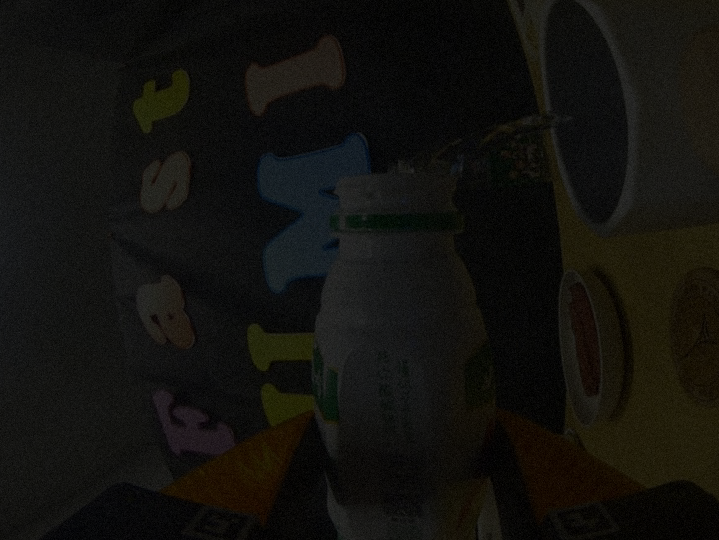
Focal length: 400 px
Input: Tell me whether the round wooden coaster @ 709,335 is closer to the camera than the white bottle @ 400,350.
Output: No.
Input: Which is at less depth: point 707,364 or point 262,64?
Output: I'd say point 707,364.
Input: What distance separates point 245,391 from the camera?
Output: 955 mm or so.
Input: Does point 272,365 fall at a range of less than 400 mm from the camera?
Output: No.
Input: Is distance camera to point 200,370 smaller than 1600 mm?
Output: Yes.
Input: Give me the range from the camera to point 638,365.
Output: I'd say 262 mm.
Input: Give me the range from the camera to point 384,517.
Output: Estimated at 106 mm.
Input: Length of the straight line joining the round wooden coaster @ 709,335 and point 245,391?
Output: Best guess: 982 mm.
